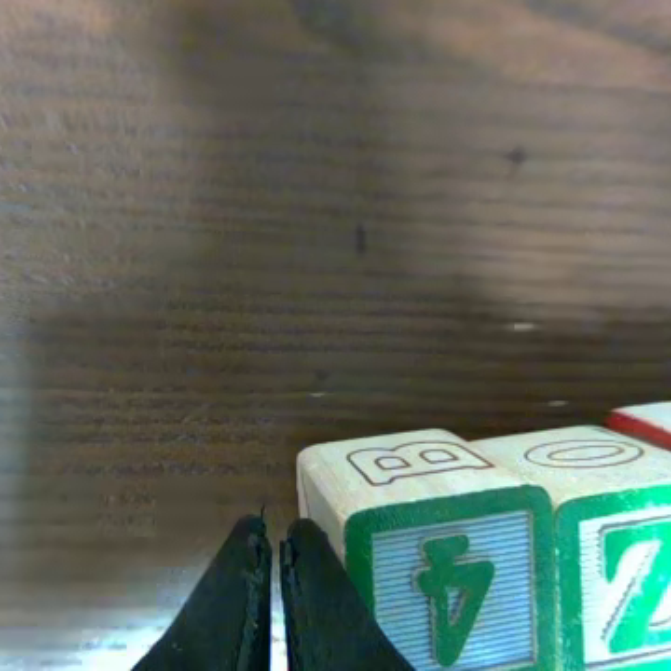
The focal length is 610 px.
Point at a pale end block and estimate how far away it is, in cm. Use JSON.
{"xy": [435, 522], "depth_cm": 8.0}
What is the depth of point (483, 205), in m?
0.124
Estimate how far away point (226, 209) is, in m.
0.115
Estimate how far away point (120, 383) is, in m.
0.111
